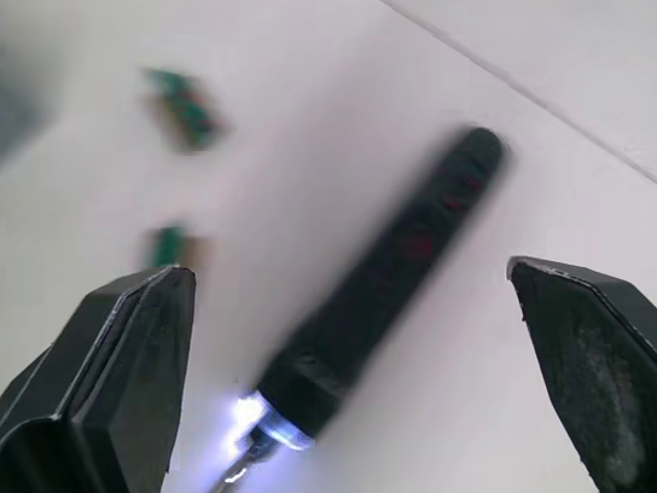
camera-nearest of the point at (x=603, y=344) and the point at (x=330, y=371) = The point at (x=603, y=344).
the point at (x=475, y=241) z-depth = 219 millimeters.
larger camera distance the point at (x=324, y=458) or the point at (x=168, y=398) = The point at (x=324, y=458).
farther-by the point at (x=278, y=386) vs the point at (x=633, y=463) = 127 millimeters.
